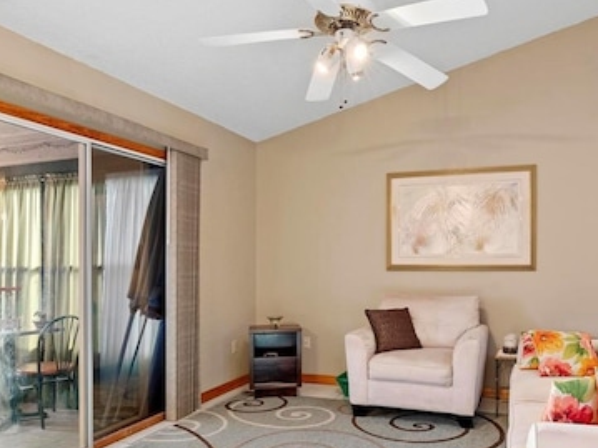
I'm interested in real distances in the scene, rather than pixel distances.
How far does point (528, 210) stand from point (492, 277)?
2.14 feet

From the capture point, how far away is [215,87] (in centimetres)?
386

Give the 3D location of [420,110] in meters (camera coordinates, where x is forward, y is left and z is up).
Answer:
(4.54, -1.13, 1.03)

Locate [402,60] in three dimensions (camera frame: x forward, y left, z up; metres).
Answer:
(2.45, -0.51, 0.79)

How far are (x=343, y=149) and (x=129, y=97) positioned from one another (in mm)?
1986

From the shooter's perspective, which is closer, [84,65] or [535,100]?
[84,65]

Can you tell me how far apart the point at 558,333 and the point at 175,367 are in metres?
2.84

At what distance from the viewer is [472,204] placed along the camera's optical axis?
4279mm

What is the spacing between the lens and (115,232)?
360 centimetres

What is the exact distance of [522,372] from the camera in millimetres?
3175

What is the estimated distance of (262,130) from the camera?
4.90m

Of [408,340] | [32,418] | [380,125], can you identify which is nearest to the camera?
[32,418]

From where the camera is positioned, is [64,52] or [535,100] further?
[535,100]

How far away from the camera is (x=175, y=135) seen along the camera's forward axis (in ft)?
13.3

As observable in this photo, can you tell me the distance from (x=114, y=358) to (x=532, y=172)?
358 cm

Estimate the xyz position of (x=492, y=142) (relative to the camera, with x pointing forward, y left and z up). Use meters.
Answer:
(4.26, -1.71, 0.71)

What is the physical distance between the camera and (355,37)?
87.1 inches

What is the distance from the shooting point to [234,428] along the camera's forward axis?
3.53m

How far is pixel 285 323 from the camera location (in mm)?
4941

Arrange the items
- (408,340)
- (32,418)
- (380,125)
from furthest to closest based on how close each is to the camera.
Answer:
1. (380,125)
2. (408,340)
3. (32,418)

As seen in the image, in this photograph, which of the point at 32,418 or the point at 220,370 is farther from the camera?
the point at 220,370

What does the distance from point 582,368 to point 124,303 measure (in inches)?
124

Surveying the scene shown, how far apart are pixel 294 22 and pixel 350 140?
1.70 m
